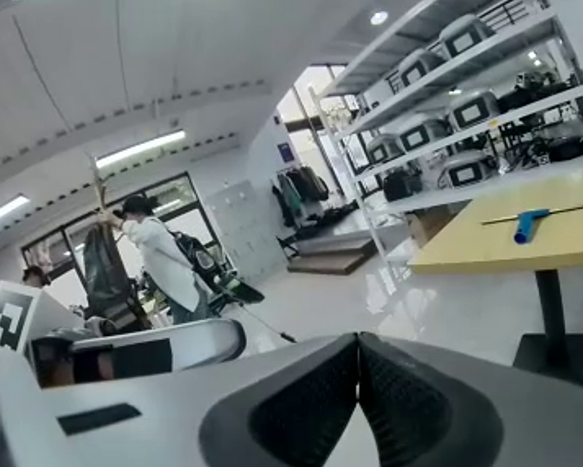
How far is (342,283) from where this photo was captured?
2.798 m

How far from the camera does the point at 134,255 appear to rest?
4548 millimetres

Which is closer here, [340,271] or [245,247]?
[340,271]

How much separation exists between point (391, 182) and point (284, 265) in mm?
3314

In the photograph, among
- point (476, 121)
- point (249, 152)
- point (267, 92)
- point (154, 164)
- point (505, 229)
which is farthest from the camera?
point (249, 152)

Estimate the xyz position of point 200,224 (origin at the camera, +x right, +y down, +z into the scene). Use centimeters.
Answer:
(-185.1, -16.9, 509.1)

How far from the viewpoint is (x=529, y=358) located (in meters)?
0.675

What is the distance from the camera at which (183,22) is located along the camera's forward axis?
1.770 meters

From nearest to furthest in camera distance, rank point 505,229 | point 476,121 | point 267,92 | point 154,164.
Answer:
point 505,229 < point 476,121 < point 267,92 < point 154,164

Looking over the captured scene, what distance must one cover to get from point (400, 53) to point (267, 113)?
2919 mm

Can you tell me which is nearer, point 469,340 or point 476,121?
point 469,340

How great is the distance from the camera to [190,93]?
9.679 feet

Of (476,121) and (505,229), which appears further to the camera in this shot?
(476,121)

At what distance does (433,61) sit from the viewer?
4.127 feet

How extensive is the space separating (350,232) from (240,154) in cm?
306.0

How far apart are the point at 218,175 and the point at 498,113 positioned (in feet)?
16.117

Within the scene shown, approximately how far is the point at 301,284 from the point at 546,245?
3244 mm

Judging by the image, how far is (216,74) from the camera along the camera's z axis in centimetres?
276.3

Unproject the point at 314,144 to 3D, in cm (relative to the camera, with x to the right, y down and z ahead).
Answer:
(52.6, -230.0, 616.9)

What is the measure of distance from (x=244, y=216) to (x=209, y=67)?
278.5 cm

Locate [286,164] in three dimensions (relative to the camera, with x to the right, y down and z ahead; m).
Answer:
(-0.151, -1.614, 5.734)

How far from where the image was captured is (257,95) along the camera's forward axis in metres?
3.371

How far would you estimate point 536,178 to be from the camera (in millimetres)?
911
